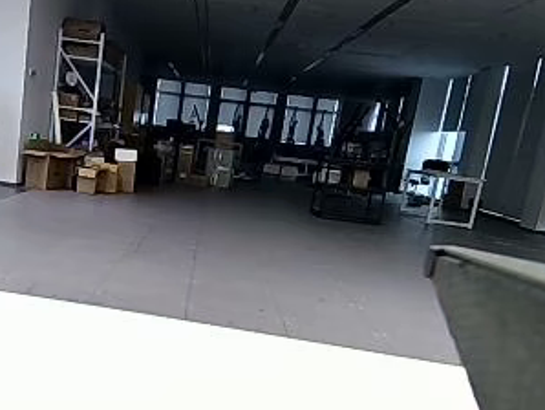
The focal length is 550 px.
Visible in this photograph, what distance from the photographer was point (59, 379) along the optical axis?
30.8 centimetres

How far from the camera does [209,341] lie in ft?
1.348

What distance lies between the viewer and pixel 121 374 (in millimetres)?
329

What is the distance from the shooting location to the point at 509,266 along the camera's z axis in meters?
0.084

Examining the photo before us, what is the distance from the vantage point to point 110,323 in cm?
41.1

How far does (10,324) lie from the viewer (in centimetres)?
37.0

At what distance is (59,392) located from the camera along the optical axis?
0.966 ft

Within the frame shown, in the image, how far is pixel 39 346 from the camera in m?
0.343
